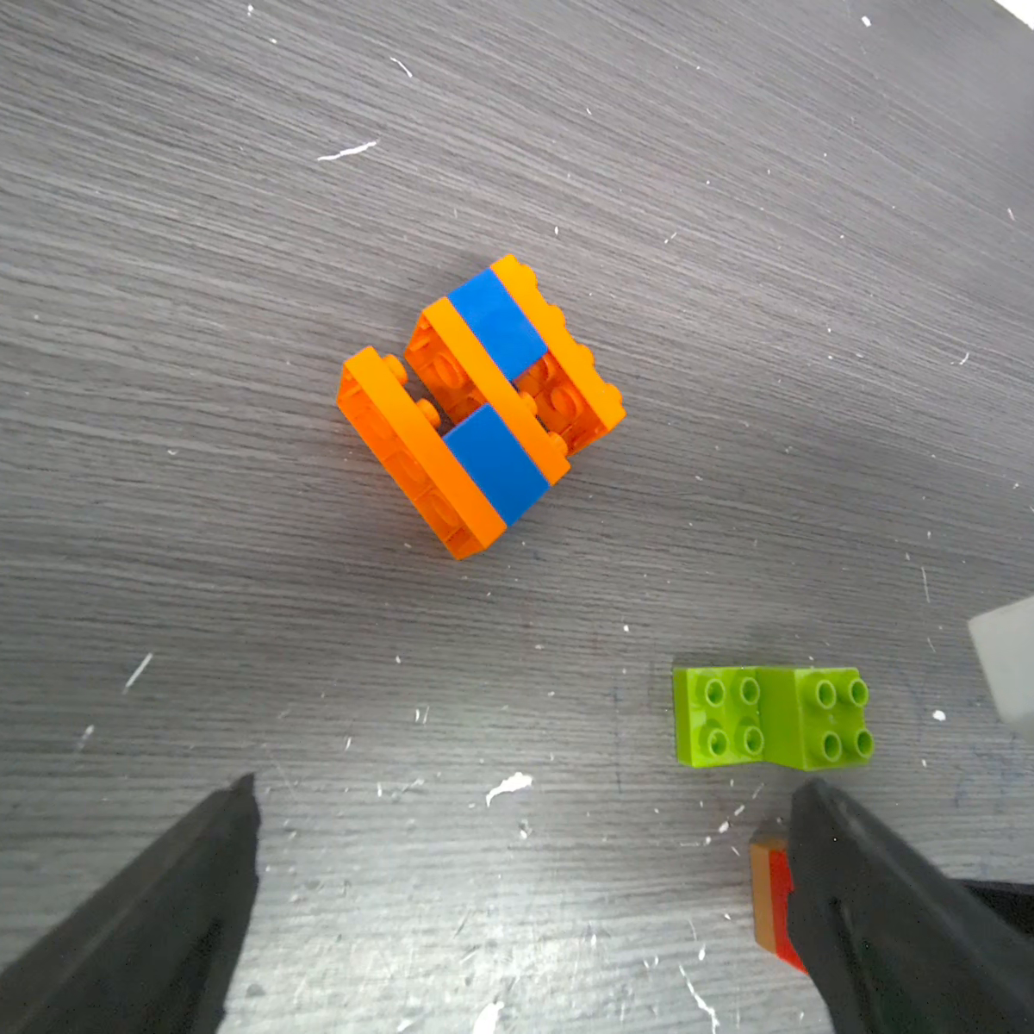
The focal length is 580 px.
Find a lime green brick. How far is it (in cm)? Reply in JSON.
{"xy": [784, 716], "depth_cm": 20.6}
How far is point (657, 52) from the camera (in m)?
0.286
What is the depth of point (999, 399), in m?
0.338
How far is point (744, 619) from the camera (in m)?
0.236
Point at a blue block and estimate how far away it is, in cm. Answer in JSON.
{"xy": [485, 446], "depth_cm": 17.3}
